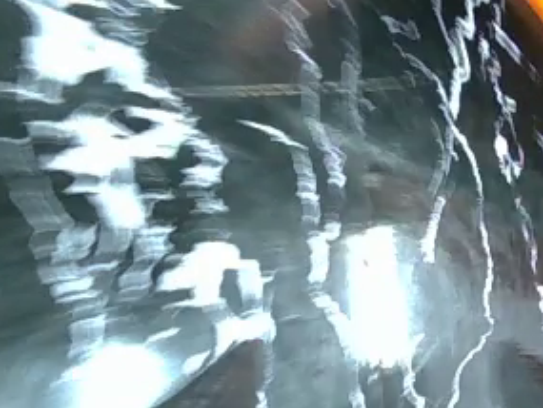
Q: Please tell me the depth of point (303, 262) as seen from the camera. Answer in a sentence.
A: The distance from the camera to point (303, 262) comes out to 286 millimeters.
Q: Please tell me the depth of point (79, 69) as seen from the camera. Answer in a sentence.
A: The distance from the camera to point (79, 69) comes out to 259 millimeters.
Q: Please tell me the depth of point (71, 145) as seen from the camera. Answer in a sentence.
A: The distance from the camera to point (71, 145) comes out to 258 millimeters.
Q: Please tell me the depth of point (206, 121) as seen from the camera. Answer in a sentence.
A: The distance from the camera to point (206, 121) comes out to 273 millimeters.
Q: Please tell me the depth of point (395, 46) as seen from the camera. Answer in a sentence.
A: The distance from the camera to point (395, 46) comes out to 298 millimeters.
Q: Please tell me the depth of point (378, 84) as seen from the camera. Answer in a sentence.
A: The distance from the camera to point (378, 84) comes out to 296 millimeters.
